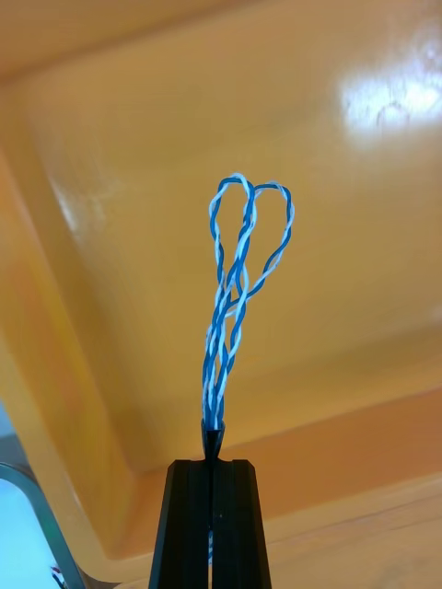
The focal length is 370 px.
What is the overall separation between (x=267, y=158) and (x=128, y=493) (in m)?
0.236

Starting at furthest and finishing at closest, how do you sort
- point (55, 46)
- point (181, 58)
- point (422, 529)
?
point (422, 529)
point (181, 58)
point (55, 46)

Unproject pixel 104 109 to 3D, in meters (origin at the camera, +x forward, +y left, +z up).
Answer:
(0.212, 0.064, 0.108)

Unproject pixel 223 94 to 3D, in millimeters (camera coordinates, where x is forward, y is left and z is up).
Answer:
(213, -6, 118)

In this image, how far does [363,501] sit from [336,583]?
0.155 meters

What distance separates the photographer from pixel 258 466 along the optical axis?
24.3 cm

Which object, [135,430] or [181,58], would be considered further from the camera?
[135,430]

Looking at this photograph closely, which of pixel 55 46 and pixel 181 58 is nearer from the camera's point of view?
pixel 55 46

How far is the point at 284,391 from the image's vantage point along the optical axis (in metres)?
0.256

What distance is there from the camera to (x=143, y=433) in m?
0.258

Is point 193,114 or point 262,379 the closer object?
point 193,114

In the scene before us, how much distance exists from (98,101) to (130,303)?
0.122m

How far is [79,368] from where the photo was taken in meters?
0.233

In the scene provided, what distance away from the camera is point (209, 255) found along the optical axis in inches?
9.16

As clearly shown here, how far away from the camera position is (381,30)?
20.9 cm

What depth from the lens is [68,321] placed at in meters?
0.236

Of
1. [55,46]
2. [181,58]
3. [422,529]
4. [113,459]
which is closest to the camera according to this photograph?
[55,46]

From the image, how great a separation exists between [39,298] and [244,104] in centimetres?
16.6

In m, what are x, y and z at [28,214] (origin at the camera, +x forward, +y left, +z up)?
(0.222, 0.114, 0.049)

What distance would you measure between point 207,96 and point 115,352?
0.559ft

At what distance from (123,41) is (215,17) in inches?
2.11

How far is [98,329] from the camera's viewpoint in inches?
9.44

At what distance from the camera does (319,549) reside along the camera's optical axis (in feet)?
0.943
